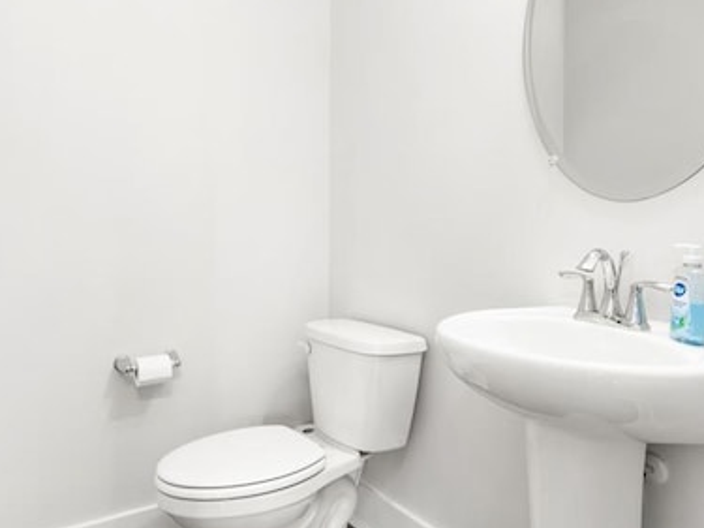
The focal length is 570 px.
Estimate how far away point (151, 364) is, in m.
1.701
